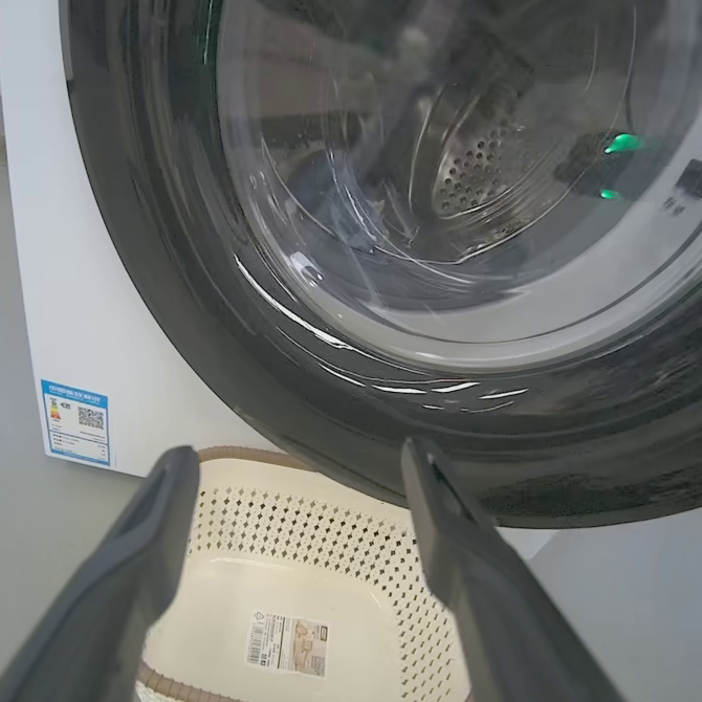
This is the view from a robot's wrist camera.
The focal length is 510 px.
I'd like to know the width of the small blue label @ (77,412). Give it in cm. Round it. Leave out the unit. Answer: 6
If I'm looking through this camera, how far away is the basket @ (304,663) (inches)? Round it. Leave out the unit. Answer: 18
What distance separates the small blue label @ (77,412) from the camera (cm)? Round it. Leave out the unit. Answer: 50
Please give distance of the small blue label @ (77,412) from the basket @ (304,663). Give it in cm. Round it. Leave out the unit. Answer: 32
